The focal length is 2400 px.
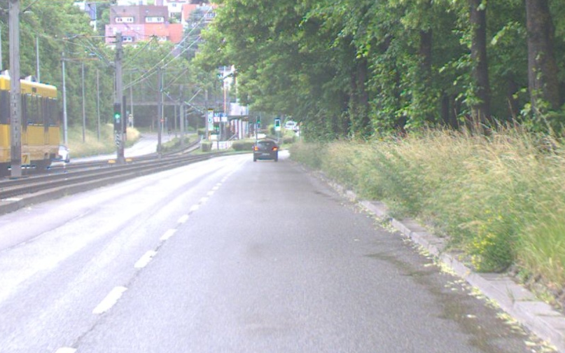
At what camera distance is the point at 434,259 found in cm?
2553

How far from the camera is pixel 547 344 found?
16.0 m

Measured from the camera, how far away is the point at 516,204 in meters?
23.5

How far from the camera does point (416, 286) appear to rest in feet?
70.6

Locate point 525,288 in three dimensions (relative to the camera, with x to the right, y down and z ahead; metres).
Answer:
(1.99, 0.91, 19.65)

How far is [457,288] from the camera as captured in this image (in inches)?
826

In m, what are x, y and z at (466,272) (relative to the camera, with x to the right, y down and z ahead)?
(1.81, 0.93, 23.54)

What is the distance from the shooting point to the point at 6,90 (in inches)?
3092

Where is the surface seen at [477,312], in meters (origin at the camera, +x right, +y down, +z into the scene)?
(1.51, 1.05, 18.55)

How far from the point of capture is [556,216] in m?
19.7

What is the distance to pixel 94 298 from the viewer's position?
66.0ft

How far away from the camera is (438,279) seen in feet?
73.0
